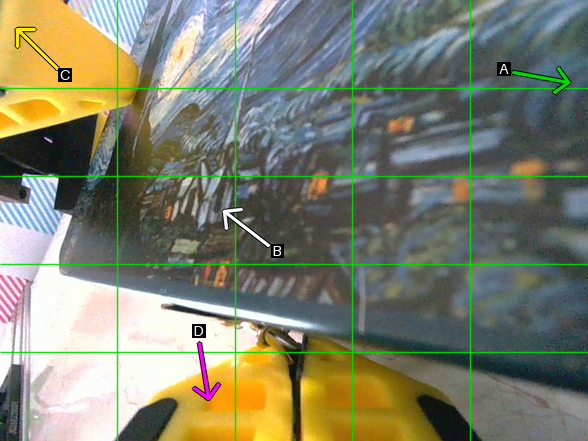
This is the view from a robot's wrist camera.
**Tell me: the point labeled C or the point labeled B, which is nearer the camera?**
The point labeled B

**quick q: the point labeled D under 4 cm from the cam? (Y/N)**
N

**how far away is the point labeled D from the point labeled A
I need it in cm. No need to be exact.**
7 cm

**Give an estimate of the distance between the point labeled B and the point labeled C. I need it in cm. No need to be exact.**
9 cm

